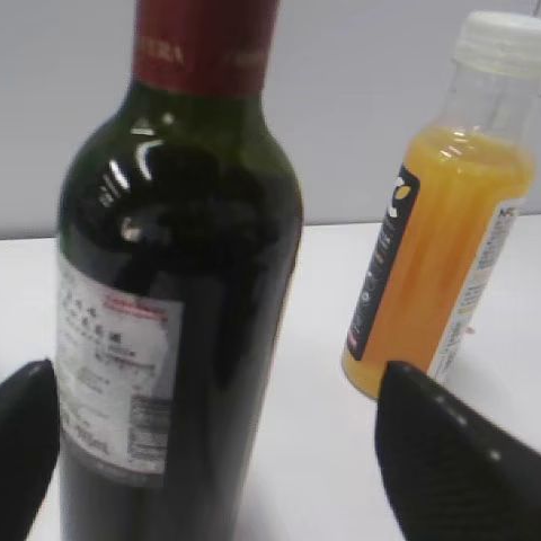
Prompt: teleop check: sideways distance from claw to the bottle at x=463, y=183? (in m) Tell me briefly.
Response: Probably 0.094 m to the right.

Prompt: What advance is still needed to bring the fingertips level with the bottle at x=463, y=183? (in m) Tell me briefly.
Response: Looks like 0.106 m.

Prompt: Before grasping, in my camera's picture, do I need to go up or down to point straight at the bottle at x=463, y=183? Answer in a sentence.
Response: Nudge it up.

